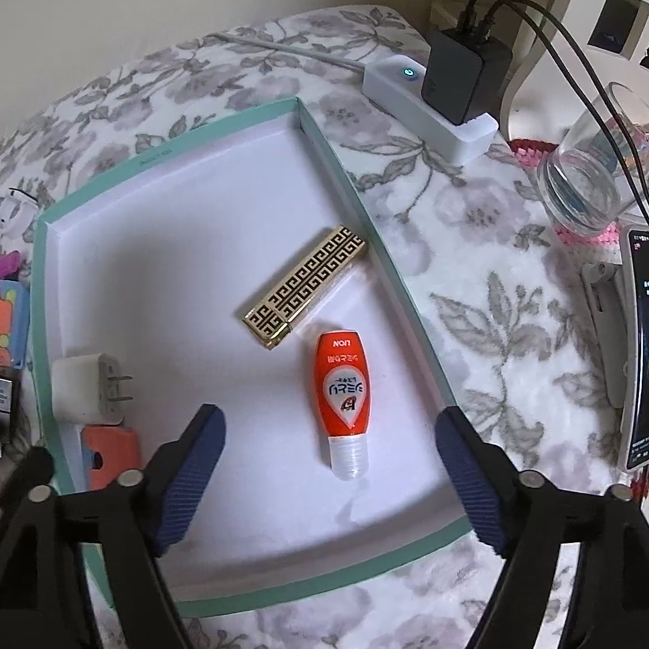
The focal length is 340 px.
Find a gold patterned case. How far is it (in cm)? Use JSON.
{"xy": [305, 286], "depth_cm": 18.3}
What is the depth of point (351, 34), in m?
0.290
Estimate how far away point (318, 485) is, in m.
0.167
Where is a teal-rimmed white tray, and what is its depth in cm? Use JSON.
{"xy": [42, 314], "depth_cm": 18.2}
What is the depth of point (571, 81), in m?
0.138
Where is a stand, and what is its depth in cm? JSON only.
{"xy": [608, 325], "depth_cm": 19.1}
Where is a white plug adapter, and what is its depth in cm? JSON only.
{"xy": [84, 390], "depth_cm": 15.7}
